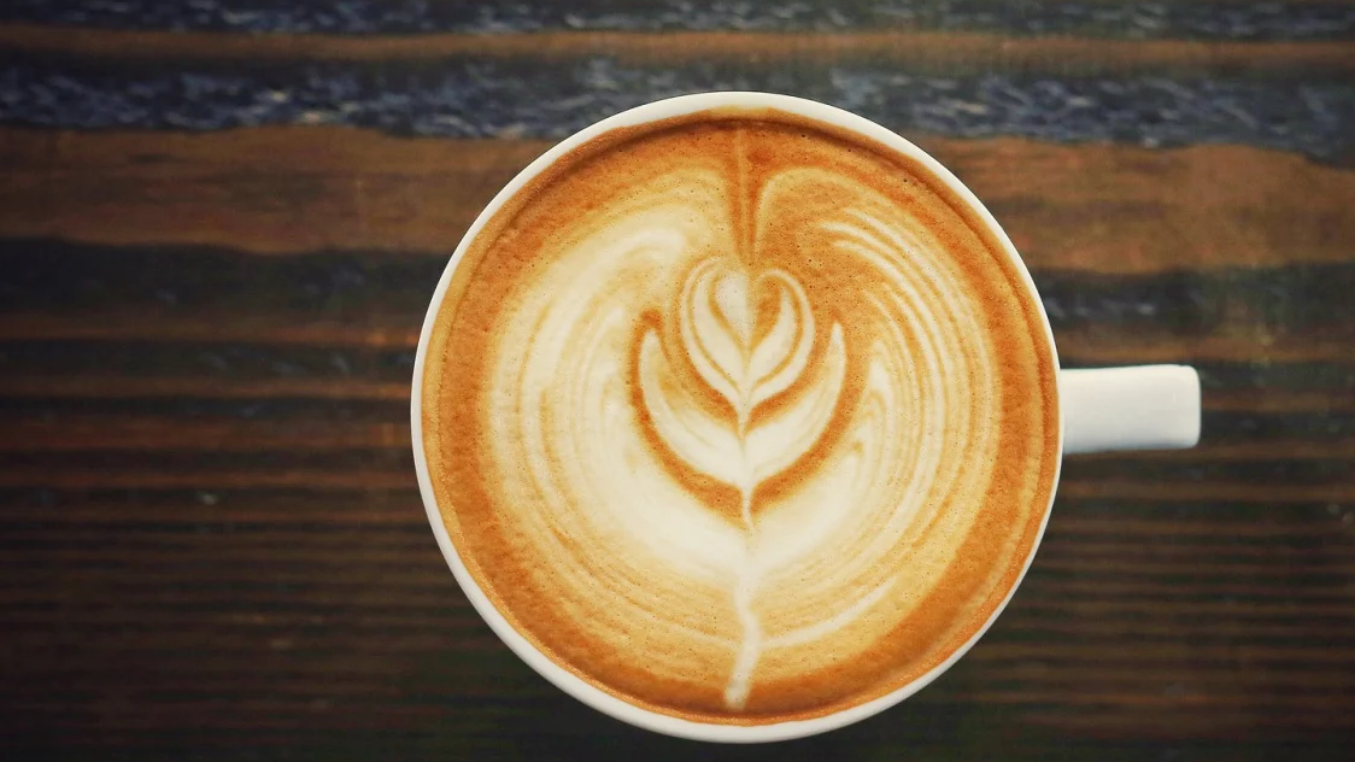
To pick up the coffee cup, how wide is it across? In m, please.
About 0.099 m

I need the width of the white ceramic mug. In m, please.
About 0.099 m

What's the camera's distance to the white ceramic mug? In m, please.
About 0.217 m

Range to the coffee cup? In m, please.
About 0.214 m

